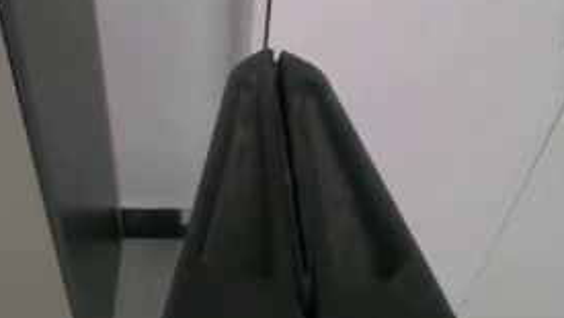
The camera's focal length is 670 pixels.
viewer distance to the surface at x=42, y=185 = 52.5 cm
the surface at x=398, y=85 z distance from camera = 46.4 cm
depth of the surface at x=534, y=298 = 70.0 cm
